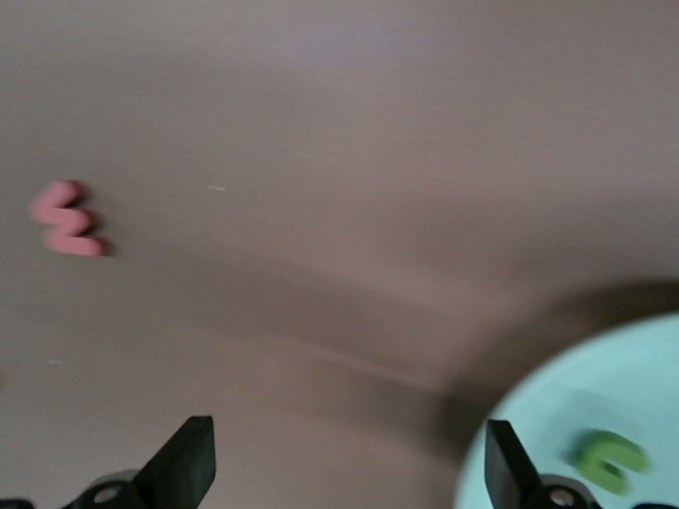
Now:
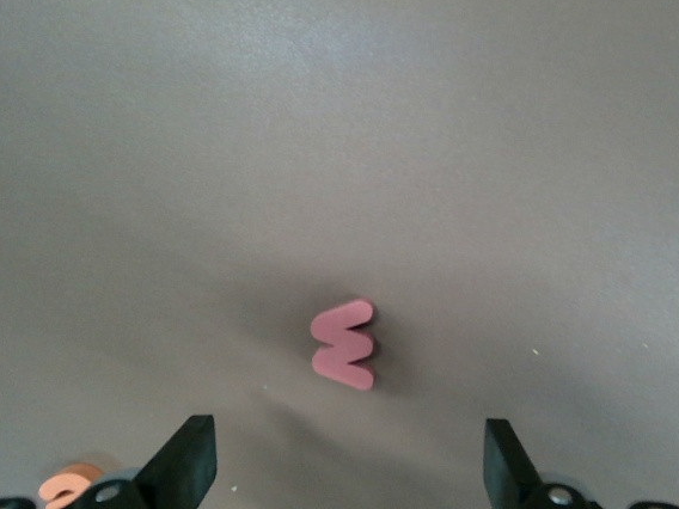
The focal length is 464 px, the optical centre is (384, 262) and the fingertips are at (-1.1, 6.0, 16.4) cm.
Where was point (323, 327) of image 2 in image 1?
[38, 210]
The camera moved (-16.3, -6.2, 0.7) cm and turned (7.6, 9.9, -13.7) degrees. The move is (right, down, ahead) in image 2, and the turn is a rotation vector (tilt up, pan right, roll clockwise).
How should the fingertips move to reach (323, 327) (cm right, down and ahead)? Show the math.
Match in image 1: (38, 210)
Lens distortion: small
With the camera's turn undone = (38, 210) rotated by (-7.6, -9.9, 13.7) degrees = (-78, 166)
Shift in x = -78 - 323 = -401 px
Pixels from centre = -78 - 384 = -462 px
Depth = (focal length · move right - pixels from centre · move ahead) / shift = (464 · (-16.3) - (-462) · 0.7) / (-401) = (-7563.2 - (-323.4)) / (-401) = -7239.8 / (-401) = 18.1 cm
Right of the camera = (x - centre x) · depth / focal length = (323 - 384) · 18.1 / 464 = -2.4 cm
Down from the camera = (y - centre y) · depth / focal length = (327 - 262) · 18.1 / 464 = 2.5 cm
From the fingertips = (right, down, depth) - fingertips = (-2.4, 2.5, 18.1) - (-1.1, 6.0, 16.4) = (-1.3, -3.5, 1.7) cm
Between the fingers? no
